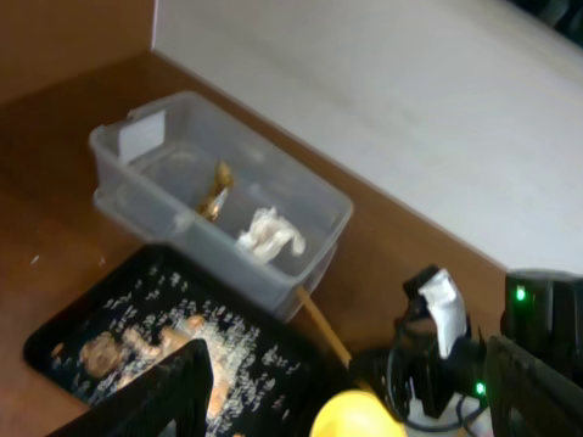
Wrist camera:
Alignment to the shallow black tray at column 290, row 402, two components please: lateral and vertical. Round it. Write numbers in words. seven centimetres to the left and thirty-three centimetres down
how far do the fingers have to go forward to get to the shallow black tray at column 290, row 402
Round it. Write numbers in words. twenty-six centimetres
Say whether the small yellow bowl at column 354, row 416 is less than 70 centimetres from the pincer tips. yep
